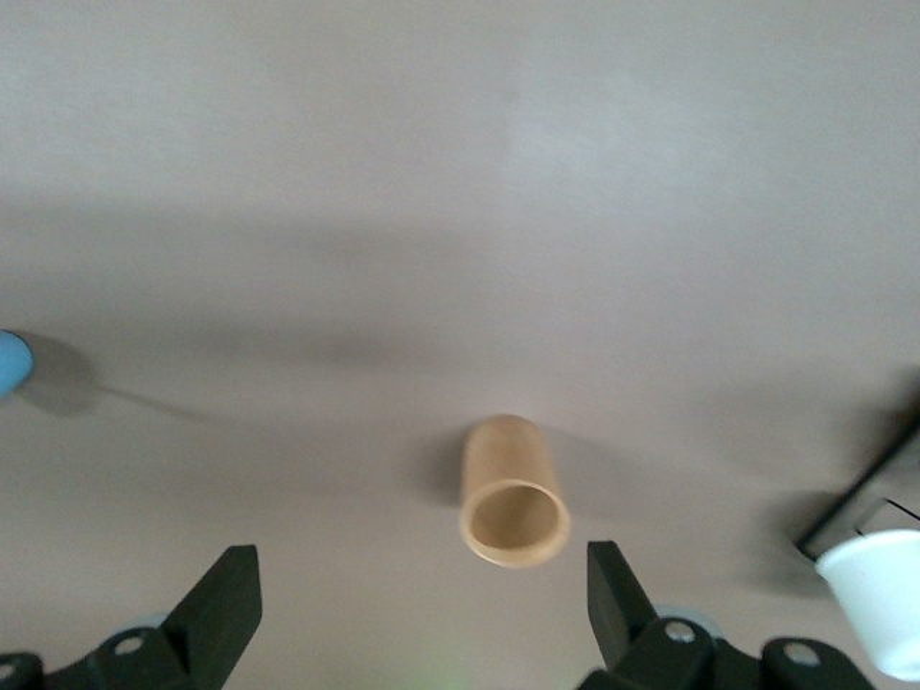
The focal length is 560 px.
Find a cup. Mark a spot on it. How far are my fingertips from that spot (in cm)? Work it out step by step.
Where the fingertips would meet: at (426, 549), depth ≈ 16.4 cm
Cup: at (515, 523), depth ≈ 49.2 cm
Ahead = object depth - fingertip depth = 49.2 - 16.4 = 32.8 cm
Right of the fingertips ≈ 5.7 cm
Down from the fingertips ≈ 9.7 cm
Total distance = sqrt(ahead^2 + right^2 + down^2) = sqrt(32.8^2 + 5.7^2 + 9.7^2) = 34.7 cm
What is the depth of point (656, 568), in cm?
59.0
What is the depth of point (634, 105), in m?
0.46
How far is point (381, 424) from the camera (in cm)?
55.2
